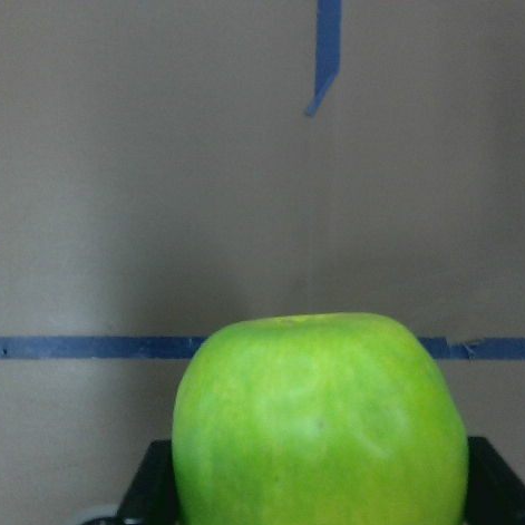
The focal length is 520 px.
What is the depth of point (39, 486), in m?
0.23
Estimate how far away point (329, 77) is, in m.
0.21
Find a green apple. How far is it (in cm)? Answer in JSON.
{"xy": [318, 424], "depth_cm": 12.2}
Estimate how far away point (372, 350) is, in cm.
13.7
